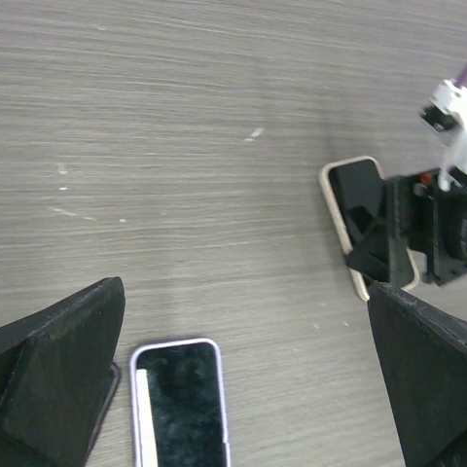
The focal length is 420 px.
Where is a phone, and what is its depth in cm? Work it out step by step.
Location: (178, 401)
Edges: (133, 407), (225, 401)
Apparent size = √((225 − 133)² + (407 − 401)²) = 92 px
Real size ≈ 7.7 cm
Distance = focal length × real size ÷ apparent size = 420 × 7.7 ÷ 92 = 35.2 cm
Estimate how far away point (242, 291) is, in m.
0.397
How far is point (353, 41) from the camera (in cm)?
50.6
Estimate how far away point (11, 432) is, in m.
0.079
